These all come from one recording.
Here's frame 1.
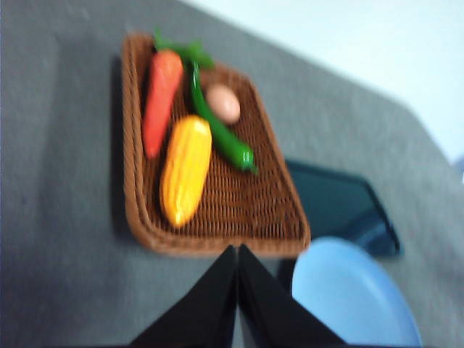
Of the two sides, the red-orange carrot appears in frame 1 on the left.
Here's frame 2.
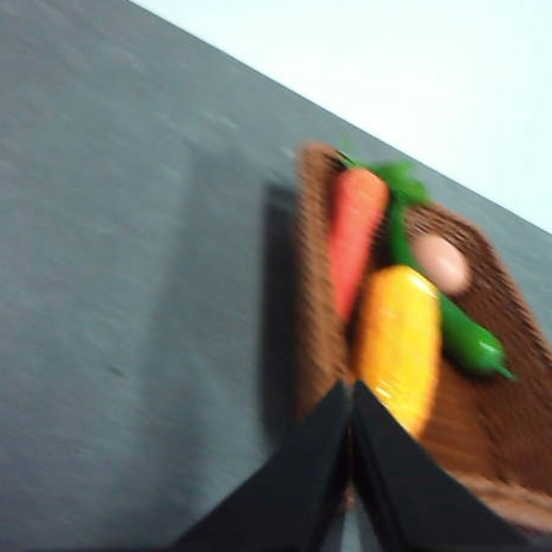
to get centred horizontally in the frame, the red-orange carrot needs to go left.
